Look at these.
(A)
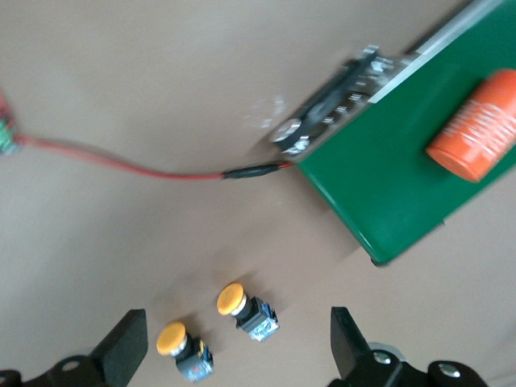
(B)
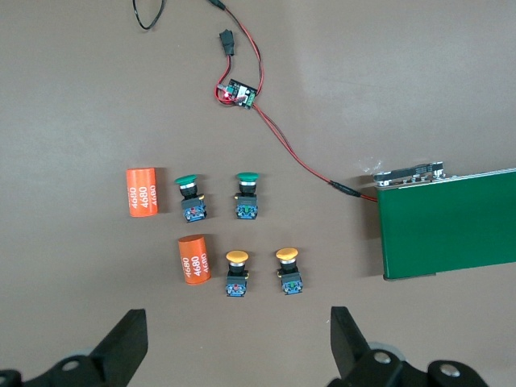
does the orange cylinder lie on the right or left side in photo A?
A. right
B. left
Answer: A.
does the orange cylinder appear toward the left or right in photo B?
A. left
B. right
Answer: A.
